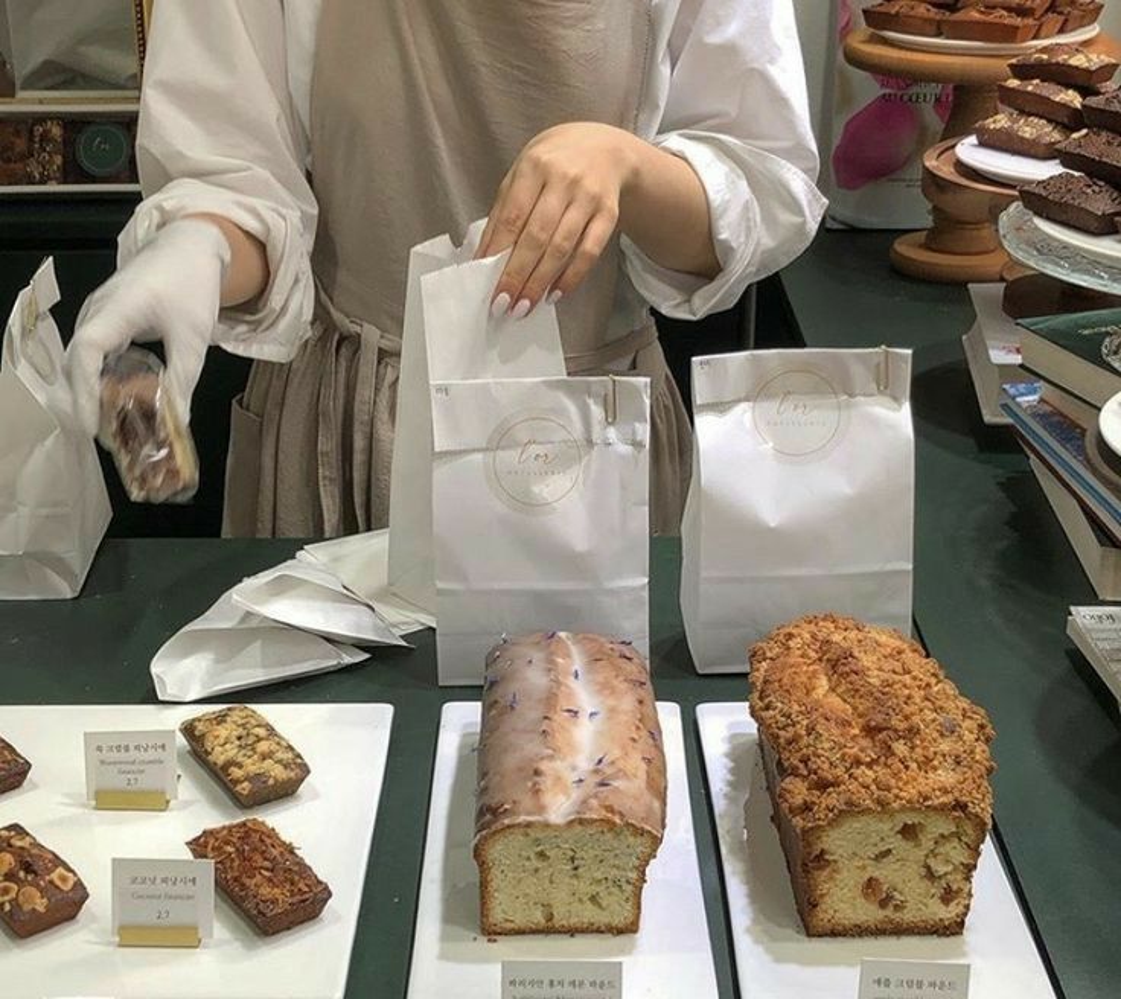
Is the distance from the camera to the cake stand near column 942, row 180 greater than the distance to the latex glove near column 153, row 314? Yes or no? Yes.
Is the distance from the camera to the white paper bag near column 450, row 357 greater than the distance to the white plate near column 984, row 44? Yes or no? No.
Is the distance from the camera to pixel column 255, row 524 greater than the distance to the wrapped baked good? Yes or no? Yes.
